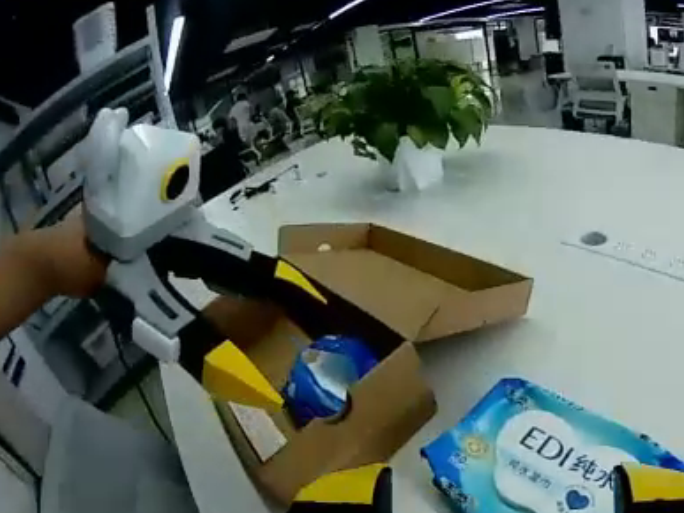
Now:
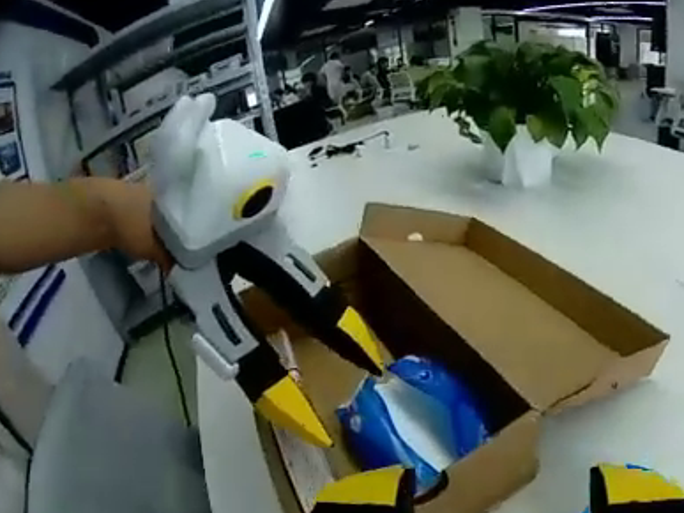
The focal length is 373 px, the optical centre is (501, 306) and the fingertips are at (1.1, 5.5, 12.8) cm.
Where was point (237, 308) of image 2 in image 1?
[172, 291]
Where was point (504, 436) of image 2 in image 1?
[388, 363]
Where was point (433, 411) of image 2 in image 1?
[346, 366]
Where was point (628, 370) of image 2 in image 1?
[495, 310]
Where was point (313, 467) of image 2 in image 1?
[264, 426]
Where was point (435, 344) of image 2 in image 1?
[346, 324]
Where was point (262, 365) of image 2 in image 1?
[200, 333]
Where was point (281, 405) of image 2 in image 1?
[224, 367]
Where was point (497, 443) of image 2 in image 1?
[383, 368]
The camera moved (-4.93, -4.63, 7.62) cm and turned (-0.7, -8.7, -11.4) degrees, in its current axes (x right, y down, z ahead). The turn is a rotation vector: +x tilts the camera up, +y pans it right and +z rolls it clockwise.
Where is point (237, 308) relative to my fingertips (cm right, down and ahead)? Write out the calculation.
Same point in image 1: (172, 291)
Lens distortion: too large to triangulate
Depth by eye: about 17.3 cm
Right of the camera: about -14.9 cm
Down from the camera: about 0.1 cm
Offset = (right, down, depth) - fingertips = (-14.9, 0.1, 17.3) - (1.1, 5.5, 12.8) = (-16.0, -5.4, 4.5) cm
If I closed now, would that point be between the fingertips? no
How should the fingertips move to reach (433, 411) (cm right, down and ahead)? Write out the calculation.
Same point in image 1: (346, 366)
Lens distortion: small
Corrected for the turn = (346, 366) rotated by (0.7, 8.7, 11.4) degrees = (401, 334)
Disparity in y = 334 - 411 = -77 px
Pixels from centre = 334 - 306 = 28 px
Depth = (focal length * move down - pixels from centre * move ahead) / disparity = (373 * (-4.63) - 28 * 7.62) / (-77) = (-1726.99 - 213.36) / (-77) = -1940.35 / (-77) = 25.2 cm
Right of the camera: about -4.7 cm
Down from the camera: about 7.3 cm
Offset = (right, down, depth) - fingertips = (-4.7, 7.3, 25.2) - (1.1, 5.5, 12.8) = (-5.8, 1.8, 12.4) cm
If I closed now, would that point be between the fingertips? no
